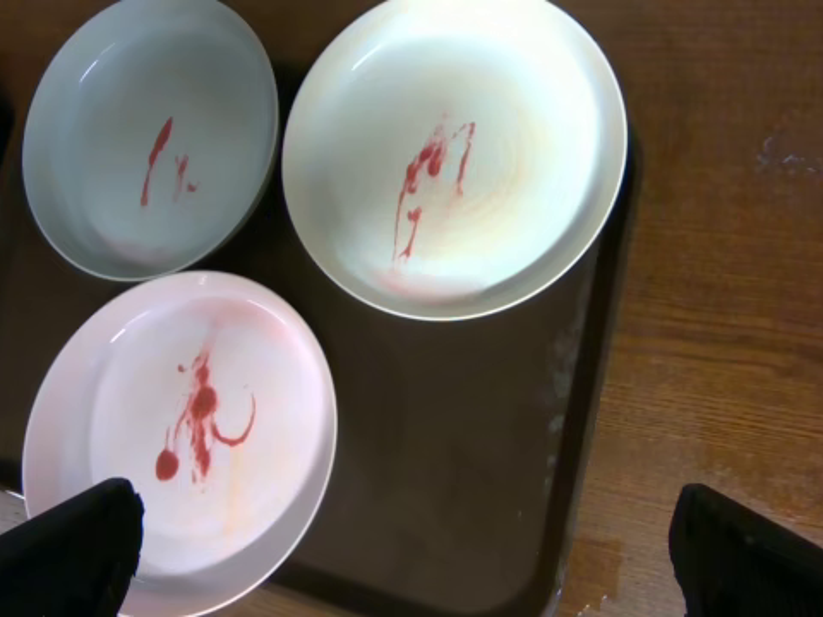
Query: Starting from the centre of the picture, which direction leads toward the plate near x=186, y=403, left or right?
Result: Left
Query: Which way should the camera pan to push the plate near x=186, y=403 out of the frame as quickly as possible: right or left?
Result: Right
